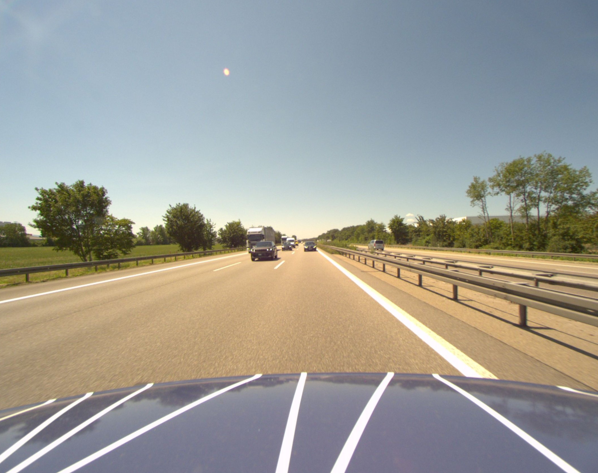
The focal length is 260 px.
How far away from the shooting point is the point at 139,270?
17.6 meters

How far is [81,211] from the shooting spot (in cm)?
2093

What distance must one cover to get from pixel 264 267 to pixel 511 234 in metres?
34.2

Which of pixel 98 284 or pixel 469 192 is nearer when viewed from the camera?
pixel 98 284

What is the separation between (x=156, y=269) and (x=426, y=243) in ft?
166

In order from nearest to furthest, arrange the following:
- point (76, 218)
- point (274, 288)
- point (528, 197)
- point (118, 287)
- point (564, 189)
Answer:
point (274, 288), point (118, 287), point (76, 218), point (564, 189), point (528, 197)

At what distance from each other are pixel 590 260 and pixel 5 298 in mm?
37399

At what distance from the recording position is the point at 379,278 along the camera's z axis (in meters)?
10.5

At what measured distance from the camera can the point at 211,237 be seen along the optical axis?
4579cm

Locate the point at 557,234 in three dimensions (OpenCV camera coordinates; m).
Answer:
(27.07, -0.18, 26.19)

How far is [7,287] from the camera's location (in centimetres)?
1134

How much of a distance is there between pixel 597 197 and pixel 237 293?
3745cm

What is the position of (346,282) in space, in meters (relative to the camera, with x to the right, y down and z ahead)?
(1.84, 1.78, 9.77)

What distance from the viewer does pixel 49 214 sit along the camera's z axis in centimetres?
2010

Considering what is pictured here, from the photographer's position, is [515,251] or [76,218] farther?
[515,251]

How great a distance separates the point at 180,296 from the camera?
829 centimetres

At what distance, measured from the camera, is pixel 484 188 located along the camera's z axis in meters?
35.3

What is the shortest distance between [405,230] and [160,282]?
228ft

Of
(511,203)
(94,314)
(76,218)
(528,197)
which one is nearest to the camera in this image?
(94,314)

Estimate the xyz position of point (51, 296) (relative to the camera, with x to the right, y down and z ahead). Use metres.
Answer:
(-9.15, 2.21, 9.63)

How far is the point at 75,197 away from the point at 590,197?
49298 millimetres

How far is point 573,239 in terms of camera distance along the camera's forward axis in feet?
81.2

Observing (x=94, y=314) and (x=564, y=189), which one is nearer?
(x=94, y=314)
